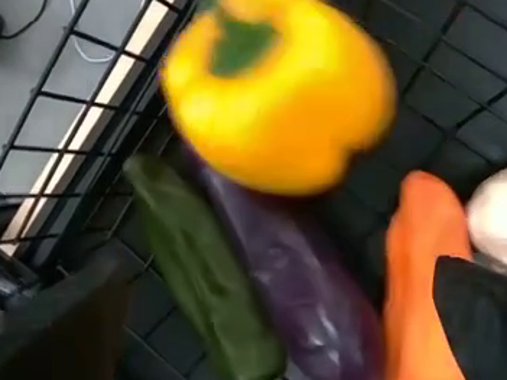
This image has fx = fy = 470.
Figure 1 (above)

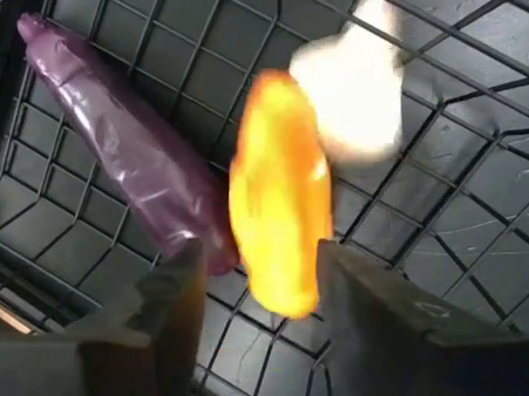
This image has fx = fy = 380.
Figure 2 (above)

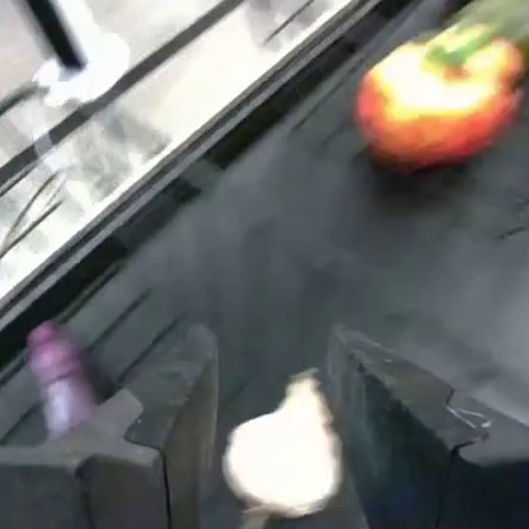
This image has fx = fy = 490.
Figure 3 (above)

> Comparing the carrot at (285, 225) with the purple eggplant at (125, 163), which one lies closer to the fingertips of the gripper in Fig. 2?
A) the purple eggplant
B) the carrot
B
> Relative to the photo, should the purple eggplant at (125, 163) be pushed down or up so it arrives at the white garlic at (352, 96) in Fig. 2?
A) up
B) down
A
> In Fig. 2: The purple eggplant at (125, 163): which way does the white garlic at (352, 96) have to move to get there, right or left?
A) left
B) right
A
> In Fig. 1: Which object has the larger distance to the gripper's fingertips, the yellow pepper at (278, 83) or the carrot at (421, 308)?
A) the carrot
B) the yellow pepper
A
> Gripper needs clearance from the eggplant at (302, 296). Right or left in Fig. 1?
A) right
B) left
B
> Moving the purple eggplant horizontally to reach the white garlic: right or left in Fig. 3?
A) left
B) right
B
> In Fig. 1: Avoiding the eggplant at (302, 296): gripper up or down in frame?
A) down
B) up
B
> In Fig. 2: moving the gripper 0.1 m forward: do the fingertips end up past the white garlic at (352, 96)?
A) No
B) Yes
B
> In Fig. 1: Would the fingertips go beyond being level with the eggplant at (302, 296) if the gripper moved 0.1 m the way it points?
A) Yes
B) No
A
